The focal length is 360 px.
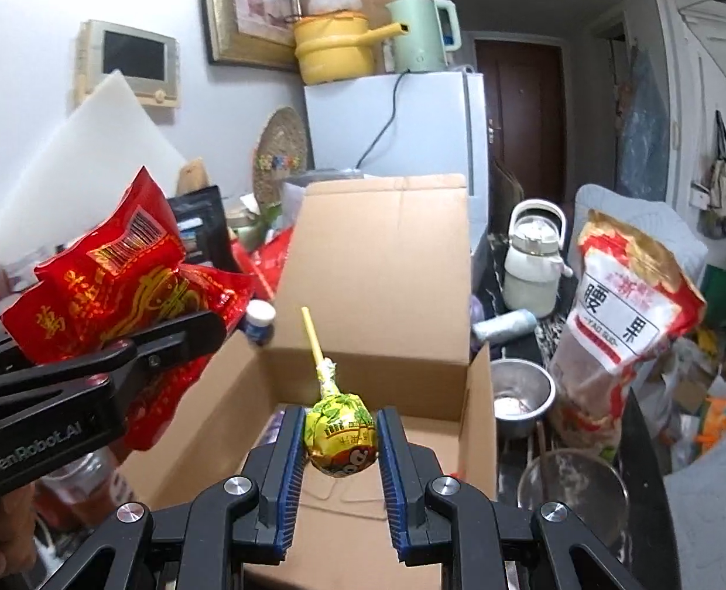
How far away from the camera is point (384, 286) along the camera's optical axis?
0.403 m

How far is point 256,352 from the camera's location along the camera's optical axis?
1.288 feet

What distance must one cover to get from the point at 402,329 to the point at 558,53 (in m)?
3.802

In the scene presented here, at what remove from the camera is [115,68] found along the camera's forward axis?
1.263ft

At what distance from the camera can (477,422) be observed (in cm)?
26.4

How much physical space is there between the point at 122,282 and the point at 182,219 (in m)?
0.308

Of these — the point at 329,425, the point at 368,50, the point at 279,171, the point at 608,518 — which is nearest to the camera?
the point at 329,425

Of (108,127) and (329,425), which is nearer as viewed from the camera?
(329,425)

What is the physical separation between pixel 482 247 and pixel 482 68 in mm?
3309

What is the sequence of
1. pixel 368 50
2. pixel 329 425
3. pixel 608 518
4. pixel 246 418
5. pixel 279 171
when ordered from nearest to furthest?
pixel 329 425
pixel 608 518
pixel 246 418
pixel 279 171
pixel 368 50

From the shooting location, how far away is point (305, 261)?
44.2 centimetres

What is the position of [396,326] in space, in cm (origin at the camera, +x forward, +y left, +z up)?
(38.0, -3.5, -3.4)

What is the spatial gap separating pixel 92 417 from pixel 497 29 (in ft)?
12.942

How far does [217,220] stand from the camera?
0.395 metres

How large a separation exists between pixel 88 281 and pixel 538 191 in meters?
3.904

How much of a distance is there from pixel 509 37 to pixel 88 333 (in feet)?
12.983

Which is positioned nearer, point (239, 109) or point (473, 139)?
point (239, 109)

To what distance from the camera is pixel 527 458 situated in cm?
32.8

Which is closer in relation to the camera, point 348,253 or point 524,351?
point 348,253

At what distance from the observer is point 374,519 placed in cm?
28.5

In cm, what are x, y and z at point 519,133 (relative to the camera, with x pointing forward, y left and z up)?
(314.7, -159.1, 165.0)

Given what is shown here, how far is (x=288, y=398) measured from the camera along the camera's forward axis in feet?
1.404

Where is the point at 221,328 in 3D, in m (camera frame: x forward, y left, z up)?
(0.142, 0.059, -0.013)
